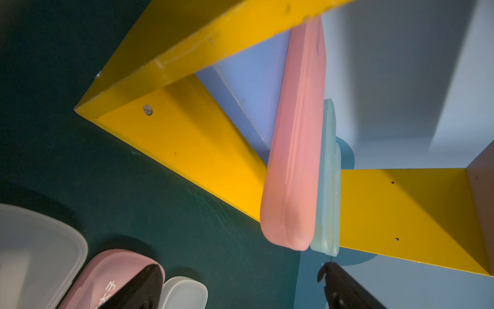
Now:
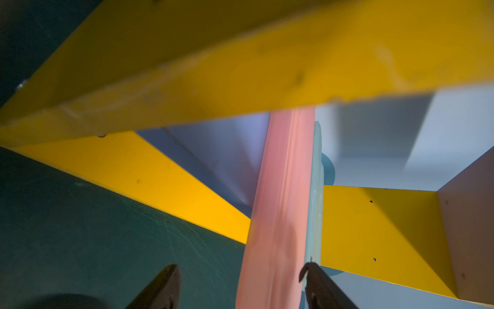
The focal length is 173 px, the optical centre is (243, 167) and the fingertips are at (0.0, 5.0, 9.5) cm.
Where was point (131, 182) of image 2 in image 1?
[170, 154]
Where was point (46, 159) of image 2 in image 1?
[115, 129]
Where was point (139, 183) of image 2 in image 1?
[176, 155]
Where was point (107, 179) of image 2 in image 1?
[154, 149]
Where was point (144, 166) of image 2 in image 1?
[179, 138]
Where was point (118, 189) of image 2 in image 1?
[162, 158]
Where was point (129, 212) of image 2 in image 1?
[168, 179]
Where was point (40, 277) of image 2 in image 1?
[110, 219]
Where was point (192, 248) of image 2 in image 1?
[218, 220]
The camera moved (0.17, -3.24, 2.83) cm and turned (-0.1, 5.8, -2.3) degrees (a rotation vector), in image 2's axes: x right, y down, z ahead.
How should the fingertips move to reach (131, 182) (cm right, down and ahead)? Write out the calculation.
In image 1: (170, 154)
Lens distortion: small
Corrected for the turn = (170, 154) rotated by (0.1, -5.8, 2.3) degrees = (149, 150)
Disparity in y = 150 − 182 = -32 px
Pixels from centre = 150 − 167 = -17 px
Depth = (focal length × move down − pixels from centre × move ahead) ÷ disparity = (173 × (-3.24) − (-17) × 2.83) ÷ (-32) = (-560.52 − (-48.11)) ÷ (-32) = -512.41 ÷ (-32) = 16.0 cm
Right of the camera ≈ -10.4 cm
Down from the camera ≈ 1.2 cm
Offset = (right, down, depth) − fingertips = (-10.4, 1.2, 16.0) − (0.0, 5.0, 9.5) = (-10.4, -3.8, 6.5) cm
Between the fingers? no
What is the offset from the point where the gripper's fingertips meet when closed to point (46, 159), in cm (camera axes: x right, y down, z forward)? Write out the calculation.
In image 1: (115, 129)
Lens distortion: small
Corrected for the turn = (115, 129) rotated by (0.1, -5.8, 2.3) degrees = (87, 119)
Disparity in x = 87 − 46 = 41 px
Pixels from centre = 87 − 243 = -156 px
Depth = (focal length × move right − pixels from centre × move ahead) ÷ disparity = (173 × 0.17 − (-156) × 2.83) ÷ 41 = (29.41 − (-441.48)) ÷ 41 = 470.89 ÷ 41 = 11.5 cm
Right of the camera = (x − centre x) × depth ÷ focal length = (46 − 243) × 11.5 ÷ 173 = -13.1 cm
Down from the camera = (y − centre y) × depth ÷ focal length = (159 − 167) × 11.5 ÷ 173 = -0.5 cm
Offset = (right, down, depth) − fingertips = (-13.1, -0.5, 11.5) − (0.0, 5.0, 9.5) = (-13.1, -5.5, 2.0) cm
Between the fingers? no
